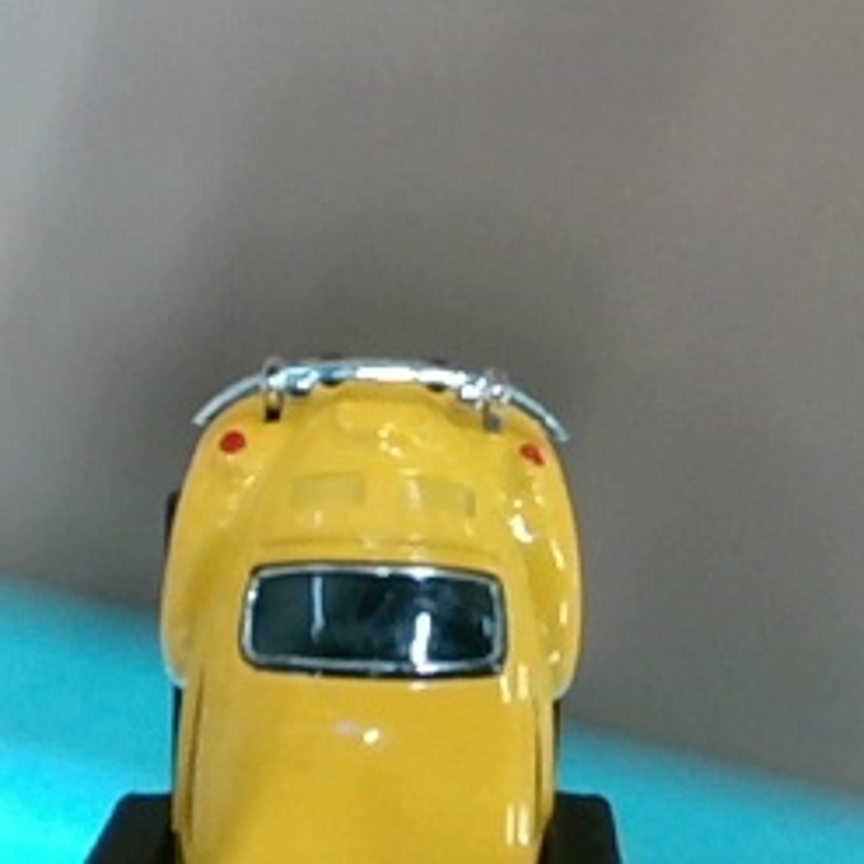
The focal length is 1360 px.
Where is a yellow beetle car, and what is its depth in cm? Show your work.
Pixel: (376, 561)
Edges: (175, 768), (549, 778)
Apparent span = √((549 − 175)² + (778 − 768)²) = 374 px
True span ≈ 4.1 cm
Distance from the camera = focal length × true span / apparent span = 1360 × 4.1 / 374 = 14.9 cm
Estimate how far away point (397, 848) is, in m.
0.139
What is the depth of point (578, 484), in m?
0.345
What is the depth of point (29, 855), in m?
0.326
